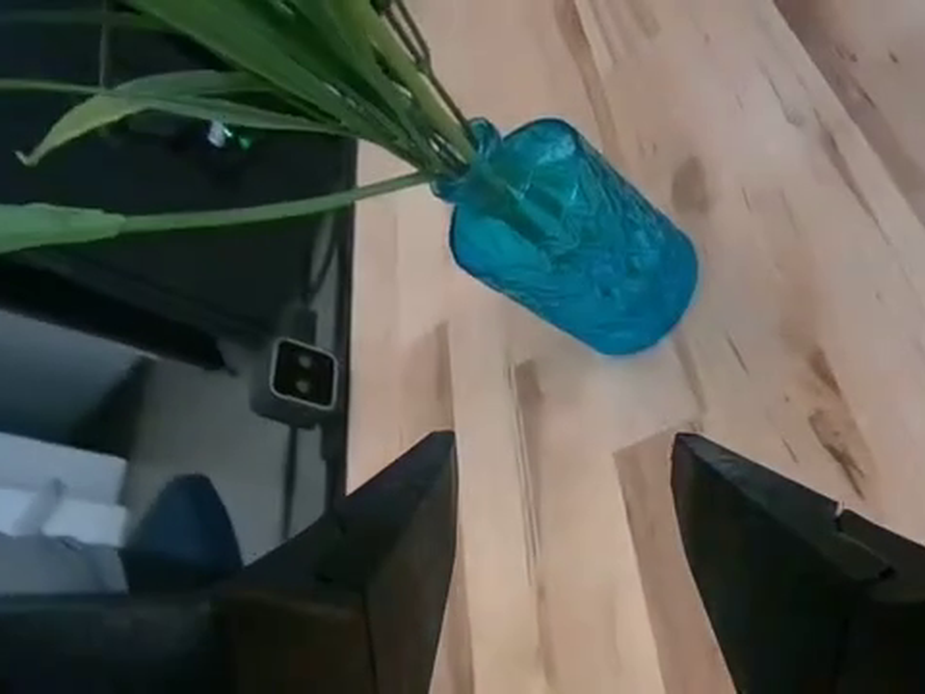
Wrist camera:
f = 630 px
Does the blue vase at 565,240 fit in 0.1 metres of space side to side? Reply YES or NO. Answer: YES.
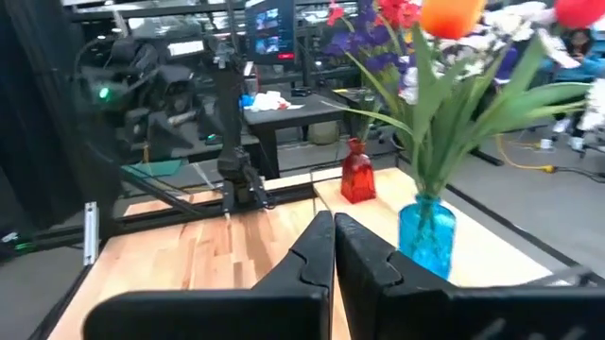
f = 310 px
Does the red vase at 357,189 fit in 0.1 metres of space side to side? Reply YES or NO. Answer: YES.
